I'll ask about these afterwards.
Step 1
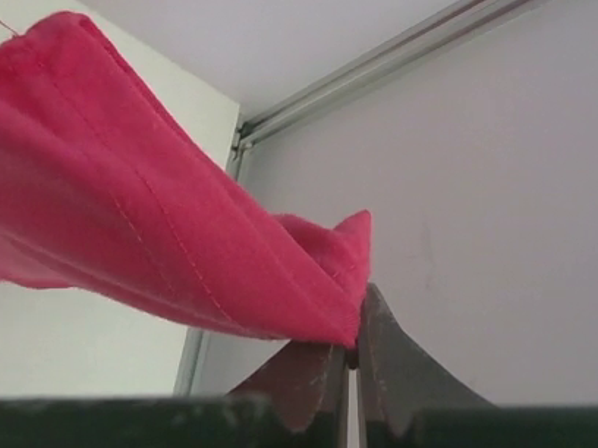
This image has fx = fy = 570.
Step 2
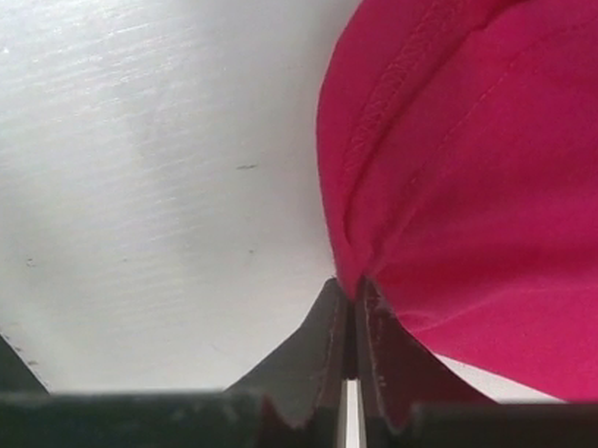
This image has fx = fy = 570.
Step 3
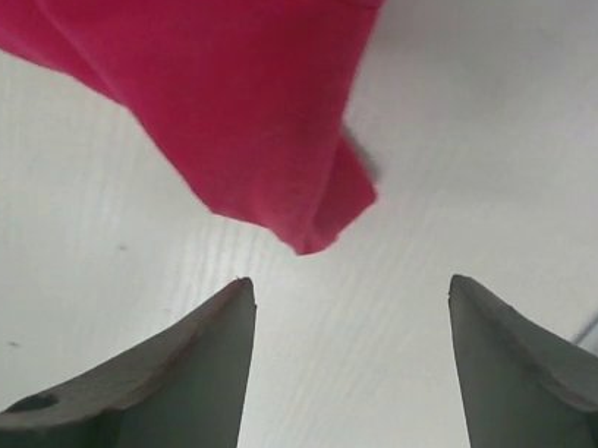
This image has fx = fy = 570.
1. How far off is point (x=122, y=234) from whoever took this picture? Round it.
9 inches
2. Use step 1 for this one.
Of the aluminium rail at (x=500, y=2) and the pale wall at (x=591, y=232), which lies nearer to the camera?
the pale wall
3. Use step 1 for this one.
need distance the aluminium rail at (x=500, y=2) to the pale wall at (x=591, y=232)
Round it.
11 inches
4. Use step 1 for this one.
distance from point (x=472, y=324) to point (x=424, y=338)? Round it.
2 inches
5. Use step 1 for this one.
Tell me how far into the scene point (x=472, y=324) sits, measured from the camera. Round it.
18 inches
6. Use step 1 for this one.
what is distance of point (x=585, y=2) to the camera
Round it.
19 inches
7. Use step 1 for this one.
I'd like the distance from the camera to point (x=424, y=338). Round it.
19 inches
